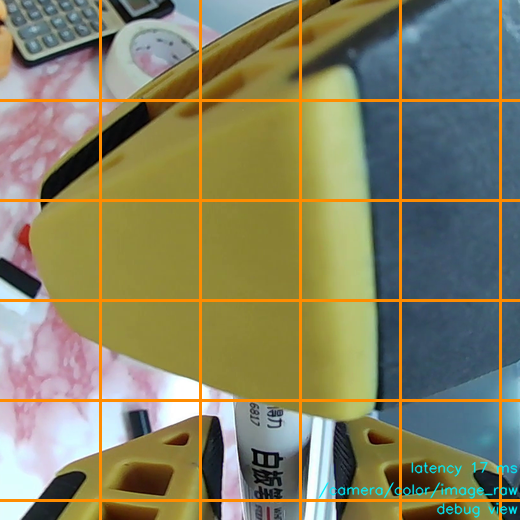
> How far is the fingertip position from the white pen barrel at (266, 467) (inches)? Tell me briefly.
roughly 0.5 inches
